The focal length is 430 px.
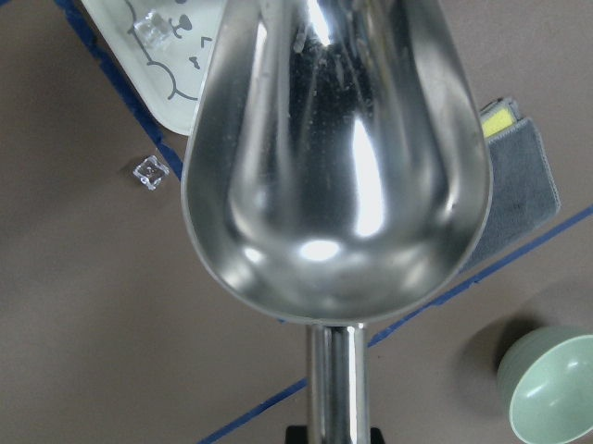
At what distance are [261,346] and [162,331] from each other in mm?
90

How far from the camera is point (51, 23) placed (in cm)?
28.4

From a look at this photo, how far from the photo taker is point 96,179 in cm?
32.2

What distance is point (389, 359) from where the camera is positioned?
1.433ft

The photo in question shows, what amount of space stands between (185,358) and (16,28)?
28.6cm

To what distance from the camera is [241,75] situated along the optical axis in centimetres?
16.8

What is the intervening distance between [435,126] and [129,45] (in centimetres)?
23.1

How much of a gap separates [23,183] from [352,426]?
0.303 meters

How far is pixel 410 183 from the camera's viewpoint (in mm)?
156

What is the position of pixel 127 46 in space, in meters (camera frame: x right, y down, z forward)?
(-0.118, -0.120, 0.296)

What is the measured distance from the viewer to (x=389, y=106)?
0.166 m

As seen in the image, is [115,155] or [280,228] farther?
[115,155]

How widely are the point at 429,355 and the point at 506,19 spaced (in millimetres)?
322

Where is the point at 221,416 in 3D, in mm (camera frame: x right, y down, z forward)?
(-73, 190, 415)

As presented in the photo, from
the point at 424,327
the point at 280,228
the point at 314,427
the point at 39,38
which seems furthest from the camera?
the point at 424,327

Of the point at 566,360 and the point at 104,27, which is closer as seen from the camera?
the point at 104,27

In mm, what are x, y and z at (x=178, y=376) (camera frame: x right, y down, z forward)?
(-109, 143, 391)

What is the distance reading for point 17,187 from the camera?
1.023ft

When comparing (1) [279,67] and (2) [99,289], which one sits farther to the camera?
(2) [99,289]

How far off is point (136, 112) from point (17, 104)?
0.078 metres

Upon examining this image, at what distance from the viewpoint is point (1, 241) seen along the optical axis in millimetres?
322

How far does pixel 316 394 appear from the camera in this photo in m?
0.122

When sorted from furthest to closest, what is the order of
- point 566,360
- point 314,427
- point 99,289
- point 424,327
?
point 566,360
point 424,327
point 99,289
point 314,427
